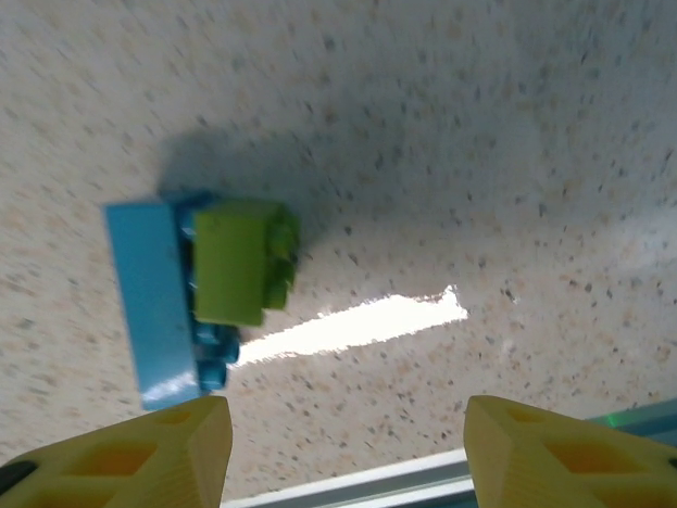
How far is the spot at 138,181 located from the spot at 128,89? (in millimeters)
Answer: Around 29 mm
How far is the spot at 605,187 away from the spot at 108,191? (in millimeters)
Answer: Around 164 mm
Compared with the spot at 408,447, is the spot at 585,117 closer to the camera? (yes/no)
Answer: Yes
Quick check: how far is the spot at 585,117 from the spot at 577,208? (in millimeters)
Answer: Around 28 mm
Quick sanity check: the spot at 128,89 more than 200 mm out from the camera? (yes/no)
Answer: No
please estimate depth for the spot at 577,208
(in millimeters)
Answer: Around 138 mm
How much distance separates the camera from the spot at 138,181? (in millimeters)
Answer: Around 142 mm
